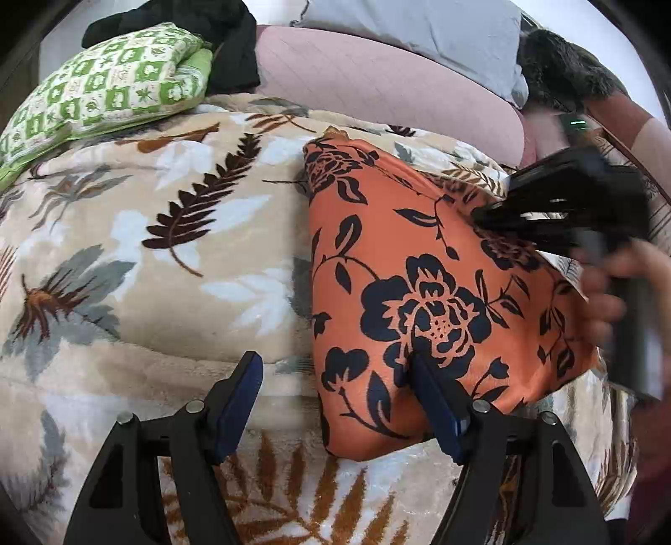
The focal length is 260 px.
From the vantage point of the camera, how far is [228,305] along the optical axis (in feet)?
0.510

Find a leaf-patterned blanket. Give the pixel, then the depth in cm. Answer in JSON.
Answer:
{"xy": [146, 251], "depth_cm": 16.1}

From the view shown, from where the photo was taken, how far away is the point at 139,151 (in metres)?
0.202

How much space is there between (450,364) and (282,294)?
0.114m

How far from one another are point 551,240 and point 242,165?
321 millimetres

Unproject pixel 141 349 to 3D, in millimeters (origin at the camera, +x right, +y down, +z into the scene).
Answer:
(-113, 36, 116)

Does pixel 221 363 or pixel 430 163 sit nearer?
pixel 221 363

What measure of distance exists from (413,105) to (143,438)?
55.1 cm

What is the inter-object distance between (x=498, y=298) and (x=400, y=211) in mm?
85

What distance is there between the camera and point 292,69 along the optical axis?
31.8cm

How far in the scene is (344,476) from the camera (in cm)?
10.9

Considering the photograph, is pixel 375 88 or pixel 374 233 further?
pixel 375 88

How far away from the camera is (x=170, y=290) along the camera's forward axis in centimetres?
14.9

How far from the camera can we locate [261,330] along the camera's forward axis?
0.497 feet

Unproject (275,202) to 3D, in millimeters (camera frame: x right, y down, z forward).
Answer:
(-55, -80, 225)

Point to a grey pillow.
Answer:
(419, 29)

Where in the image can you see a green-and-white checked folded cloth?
(105, 87)

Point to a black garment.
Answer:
(226, 45)

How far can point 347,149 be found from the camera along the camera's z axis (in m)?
0.208

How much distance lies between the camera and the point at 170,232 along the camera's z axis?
17.7cm

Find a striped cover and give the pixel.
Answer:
(659,218)

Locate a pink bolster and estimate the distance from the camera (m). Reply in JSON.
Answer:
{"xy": [377, 84], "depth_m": 0.351}

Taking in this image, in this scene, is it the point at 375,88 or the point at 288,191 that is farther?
the point at 375,88
